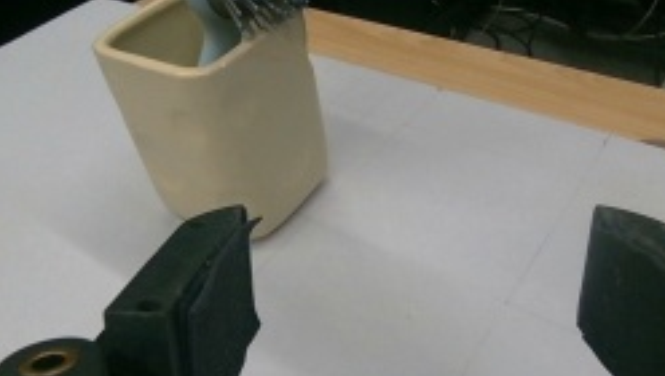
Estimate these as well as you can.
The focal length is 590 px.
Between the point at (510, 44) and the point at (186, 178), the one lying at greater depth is the point at (510, 44).
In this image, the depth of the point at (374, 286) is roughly 28.6 centimeters.
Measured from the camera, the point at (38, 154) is 41.7 centimeters away.
